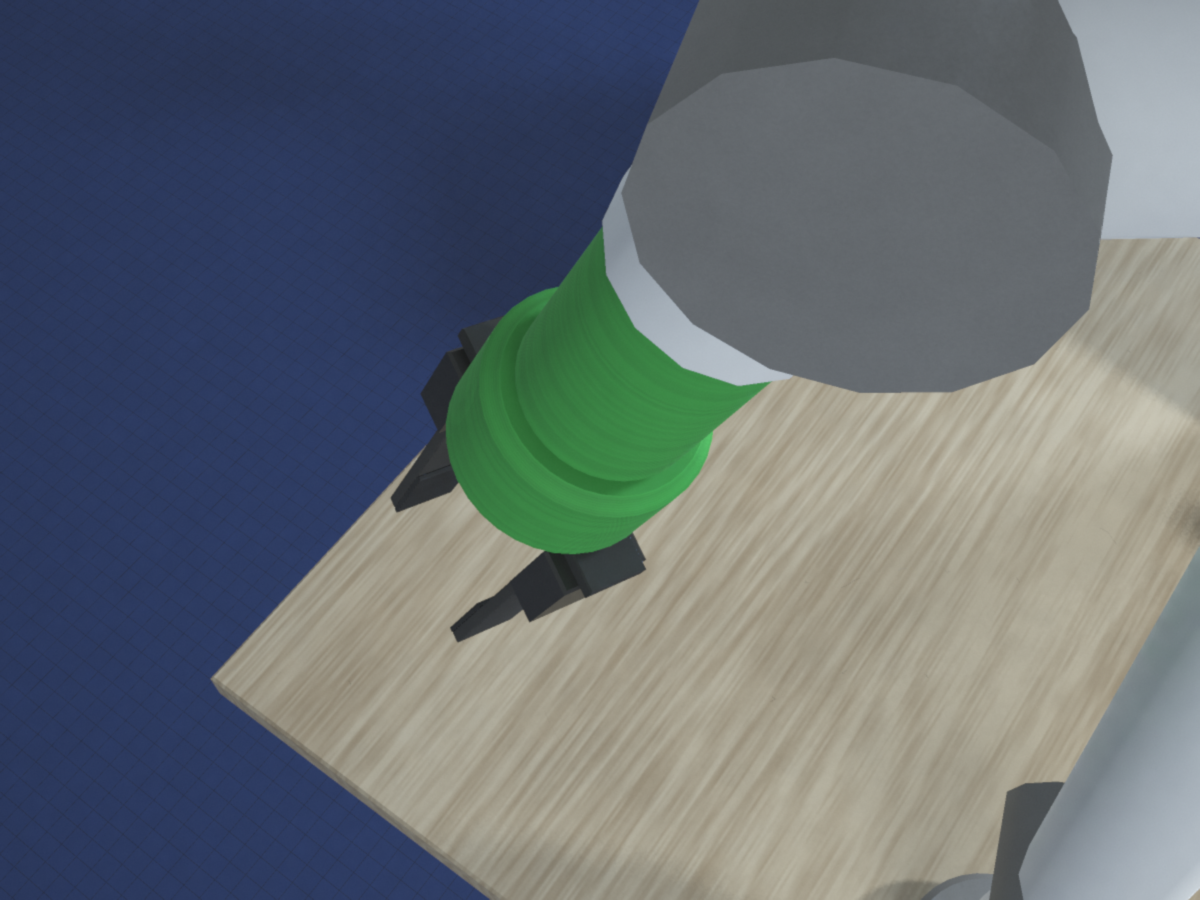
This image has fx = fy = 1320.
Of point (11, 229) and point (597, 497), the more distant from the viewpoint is point (11, 229).
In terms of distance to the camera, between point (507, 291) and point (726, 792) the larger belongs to point (507, 291).
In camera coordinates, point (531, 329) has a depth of 13.5in.
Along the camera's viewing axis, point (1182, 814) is 16.2in out.
